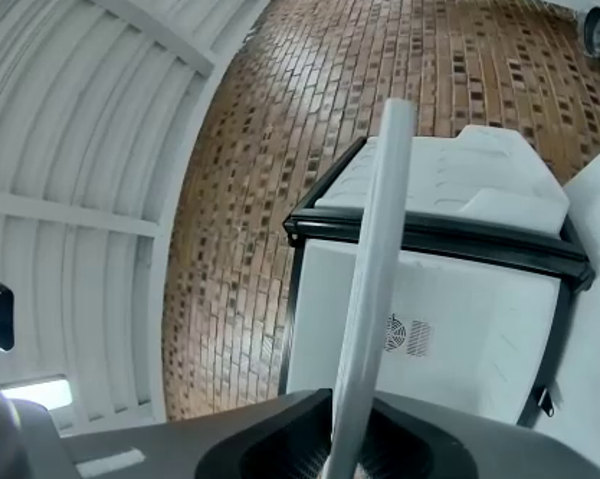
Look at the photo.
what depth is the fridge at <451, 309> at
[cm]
39.9 cm
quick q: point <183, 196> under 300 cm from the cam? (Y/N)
Y
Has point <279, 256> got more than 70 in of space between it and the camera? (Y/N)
N
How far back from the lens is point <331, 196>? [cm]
38.4 cm
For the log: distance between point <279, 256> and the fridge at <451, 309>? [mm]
646 mm
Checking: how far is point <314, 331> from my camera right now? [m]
0.423 m
